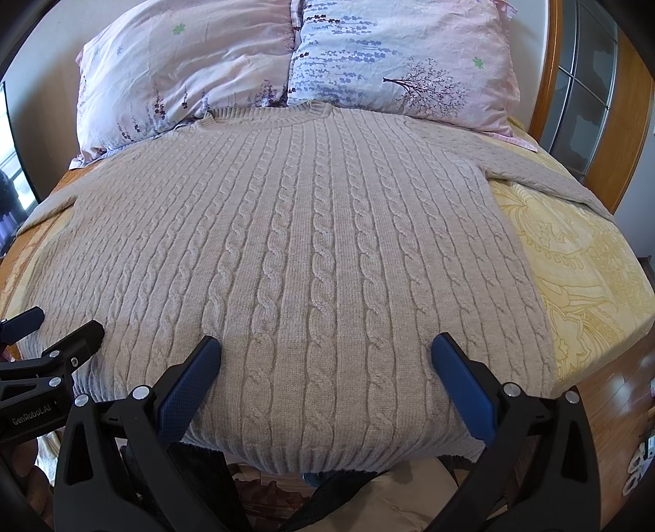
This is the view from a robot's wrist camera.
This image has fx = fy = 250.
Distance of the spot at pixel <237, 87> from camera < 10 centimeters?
nope
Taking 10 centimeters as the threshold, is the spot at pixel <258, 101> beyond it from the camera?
yep
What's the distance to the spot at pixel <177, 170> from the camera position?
23.2 centimeters
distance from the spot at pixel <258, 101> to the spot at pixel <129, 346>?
40.0 centimeters
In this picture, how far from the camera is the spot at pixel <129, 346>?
10.0 centimeters
